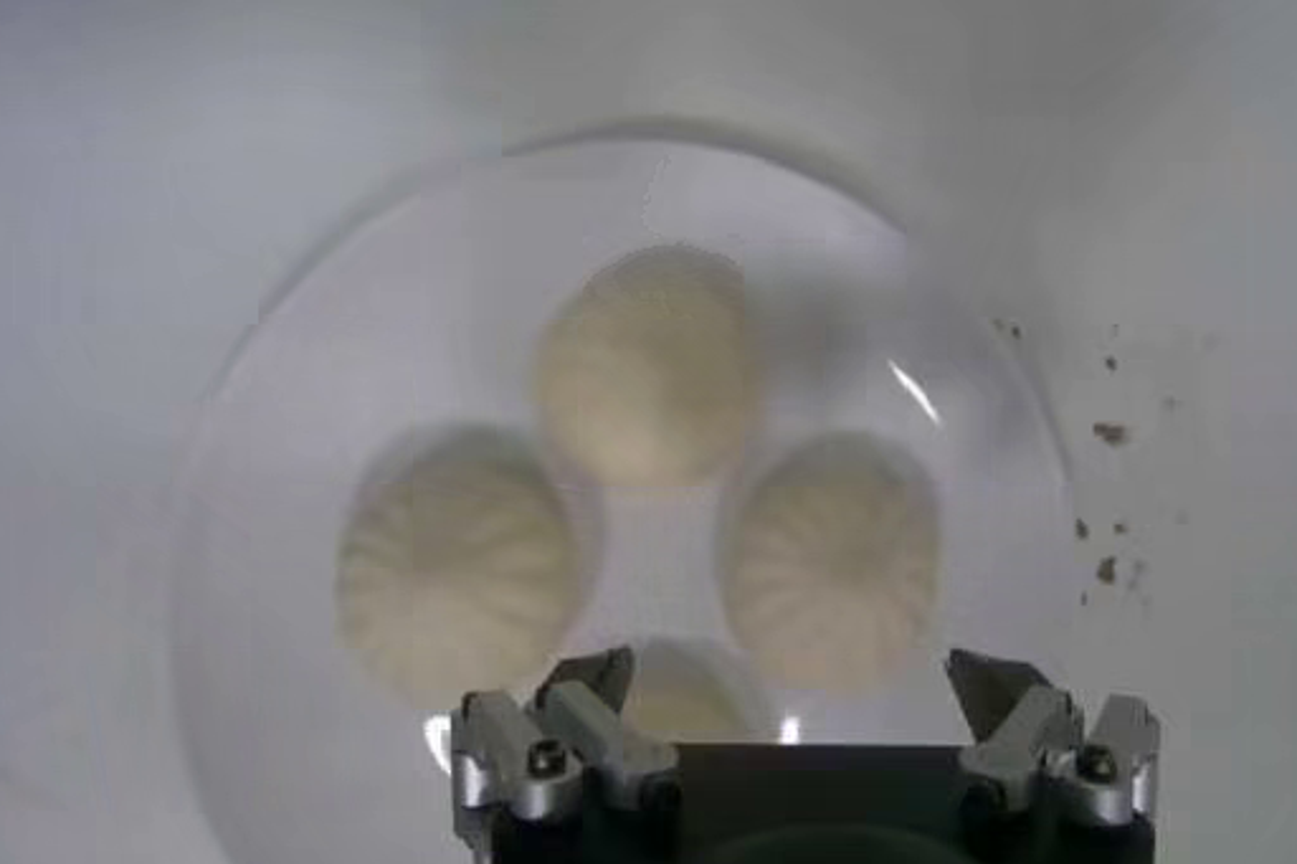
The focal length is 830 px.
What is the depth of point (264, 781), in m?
0.275
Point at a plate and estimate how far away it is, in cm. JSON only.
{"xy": [317, 358], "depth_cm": 27.6}
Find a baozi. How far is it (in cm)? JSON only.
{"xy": [647, 368], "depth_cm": 30.3}
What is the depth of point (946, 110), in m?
0.332
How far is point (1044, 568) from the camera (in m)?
0.317
